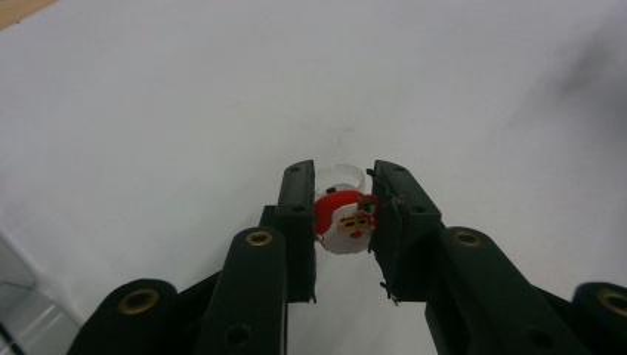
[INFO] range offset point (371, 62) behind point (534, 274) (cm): 6.6
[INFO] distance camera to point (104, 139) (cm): 18.9
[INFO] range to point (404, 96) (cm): 20.6
